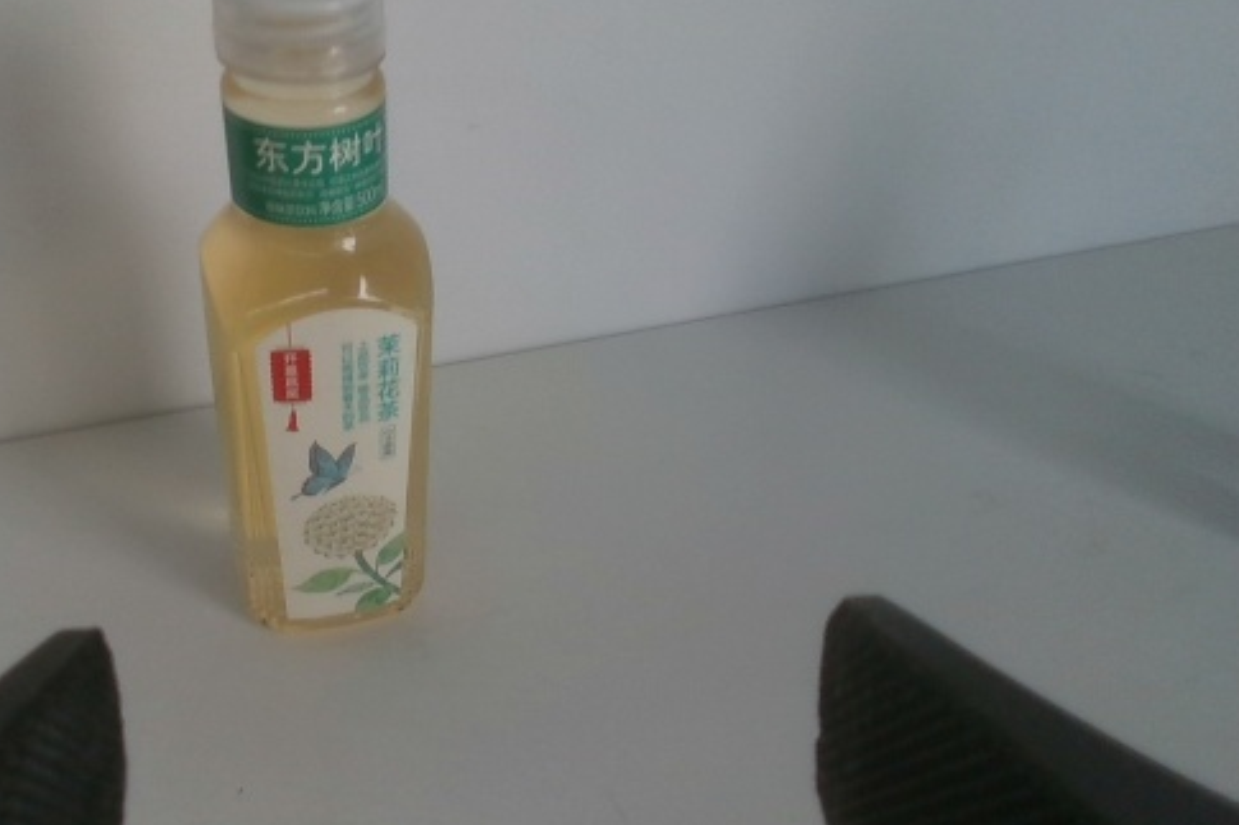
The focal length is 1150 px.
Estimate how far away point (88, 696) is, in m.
0.11
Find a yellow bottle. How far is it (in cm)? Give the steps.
Location: (320, 325)
Endpoints: (205, 299), (429, 278)
Size in the image = √((429 − 205)² + (299 − 278)²) = 225 px
Physical size ≈ 5.8 cm
Depth = focal length × physical size ÷ size in the image = 1150 × 5.8 ÷ 225 = 29.6 cm
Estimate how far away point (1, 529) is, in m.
0.40
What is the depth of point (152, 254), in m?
0.41
